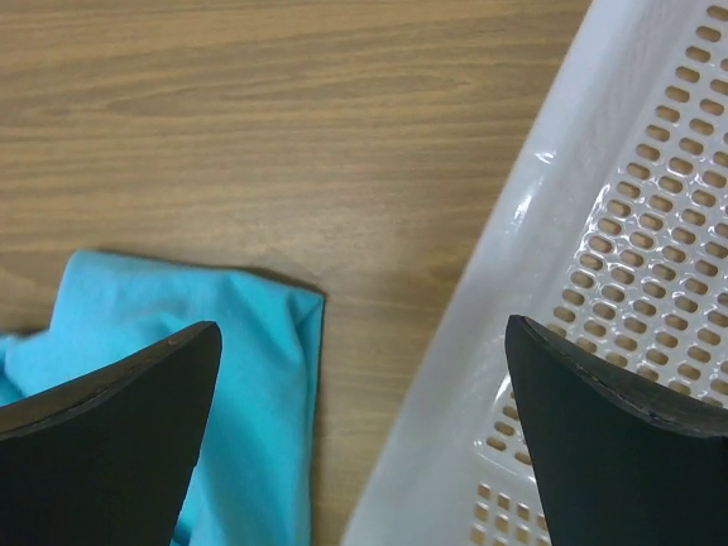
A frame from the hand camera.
pixel (410, 405) to pixel (675, 357) straight line (m) = 0.136
pixel (57, 92) to pixel (417, 464) straight line (m) = 0.304
pixel (521, 311) to pixel (528, 531) straight line (m) = 0.120
pixel (675, 357) z distance from camera (m) = 0.240
